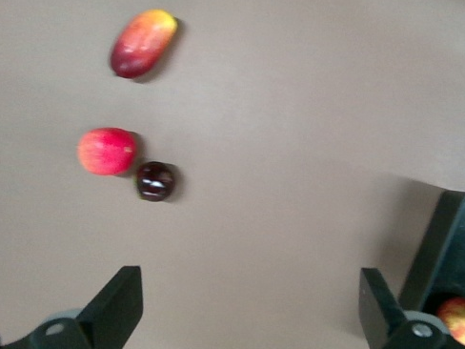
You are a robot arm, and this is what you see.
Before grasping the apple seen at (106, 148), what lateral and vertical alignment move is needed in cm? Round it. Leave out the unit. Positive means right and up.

[-23, 3]

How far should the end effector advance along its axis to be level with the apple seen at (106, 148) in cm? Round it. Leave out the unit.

37

